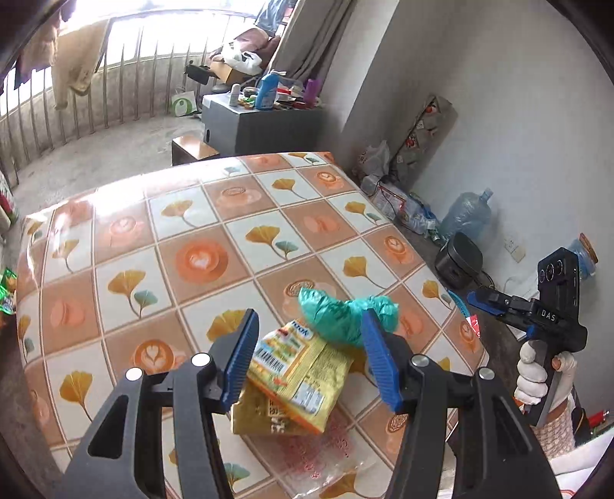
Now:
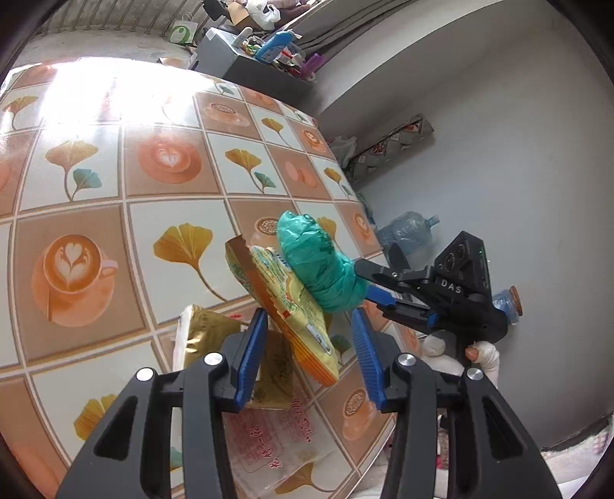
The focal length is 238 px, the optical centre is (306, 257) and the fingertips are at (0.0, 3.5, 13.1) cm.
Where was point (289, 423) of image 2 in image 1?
[330, 443]
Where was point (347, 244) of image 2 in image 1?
[380, 273]
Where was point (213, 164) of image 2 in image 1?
[237, 251]
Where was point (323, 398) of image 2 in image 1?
[363, 420]
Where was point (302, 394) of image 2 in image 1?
[342, 419]
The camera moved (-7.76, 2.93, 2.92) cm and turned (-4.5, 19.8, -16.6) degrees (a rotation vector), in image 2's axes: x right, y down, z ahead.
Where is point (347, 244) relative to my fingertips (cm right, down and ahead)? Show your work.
Match in image 1: (380, 273)
Lens distortion: small
Without the rotation = (380, 273) rotated by (4.5, -19.8, 16.6) degrees = (292, 262)
Disparity in x = 292 - 347 = -55 px
Pixels from centre = 292 - 306 = -14 px
Depth = (focal length × move right - pixels from centre × move ahead) / disparity = (238 × (-7.76) - (-14) × 2.92) / (-55) = (-1846.88 - (-40.88)) / (-55) = -1806 / (-55) = 32.8 cm
Right of the camera = (x - centre x) × depth / focal length = (347 - 306) × 32.8 / 238 = 5.7 cm
Down from the camera = (y - centre y) × depth / focal length = (244 - 257) × 32.8 / 238 = -1.8 cm
Offset = (right, down, depth) - fingertips = (5.7, -1.8, 32.8) - (0.0, 3.5, 13.1) = (5.7, -5.3, 19.7) cm
Between the fingers? no
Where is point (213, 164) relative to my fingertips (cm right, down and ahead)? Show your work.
Match in image 1: (237, 251)
Lens distortion: too large to triangulate
Depth ≈ 22.1 cm
Right of the camera ≈ -9.7 cm
Down from the camera ≈ -9.8 cm
Offset = (right, down, depth) - fingertips = (-9.7, -9.8, 22.1) - (0.0, 3.5, 13.1) = (-9.7, -13.3, 9.0) cm
Between the fingers? no
